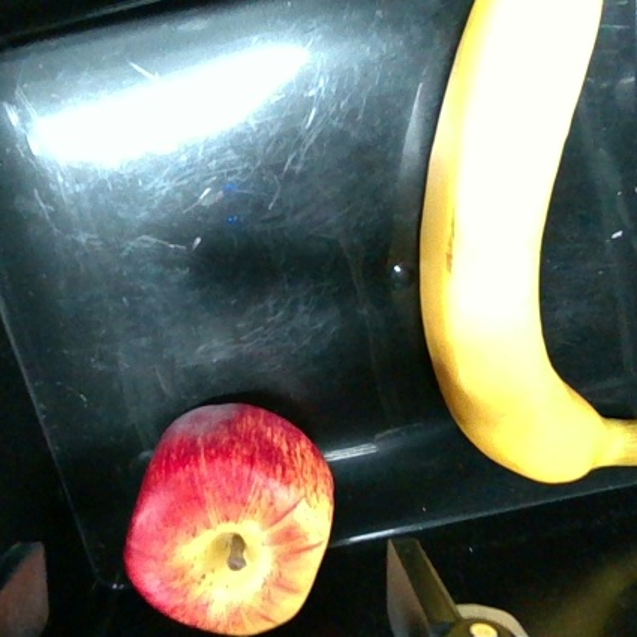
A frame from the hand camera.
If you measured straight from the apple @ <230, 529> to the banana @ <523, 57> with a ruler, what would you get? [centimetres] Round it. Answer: Roughly 16 centimetres.
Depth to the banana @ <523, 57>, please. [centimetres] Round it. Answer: It's about 17 centimetres away.
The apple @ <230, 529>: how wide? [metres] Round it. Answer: About 0.06 metres, judging by the image.
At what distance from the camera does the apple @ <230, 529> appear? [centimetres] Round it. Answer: It's 18 centimetres away.
